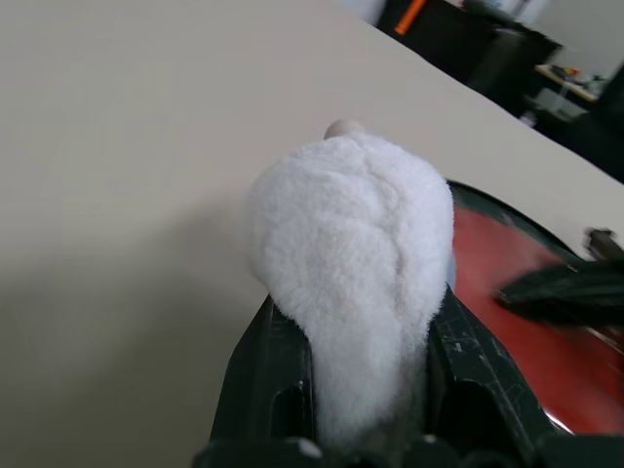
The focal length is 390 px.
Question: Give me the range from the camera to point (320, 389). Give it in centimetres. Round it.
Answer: About 6 centimetres.

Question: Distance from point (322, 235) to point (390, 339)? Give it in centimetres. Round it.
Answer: About 2 centimetres.

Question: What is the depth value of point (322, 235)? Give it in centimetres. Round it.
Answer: About 7 centimetres.

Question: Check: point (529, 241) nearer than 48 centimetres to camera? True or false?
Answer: True.

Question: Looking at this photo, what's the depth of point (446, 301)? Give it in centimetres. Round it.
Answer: About 7 centimetres.

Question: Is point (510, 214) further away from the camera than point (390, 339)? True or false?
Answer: True.

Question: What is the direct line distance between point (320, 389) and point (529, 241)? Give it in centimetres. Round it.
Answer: About 24 centimetres.

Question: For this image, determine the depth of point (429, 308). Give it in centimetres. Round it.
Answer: About 6 centimetres.

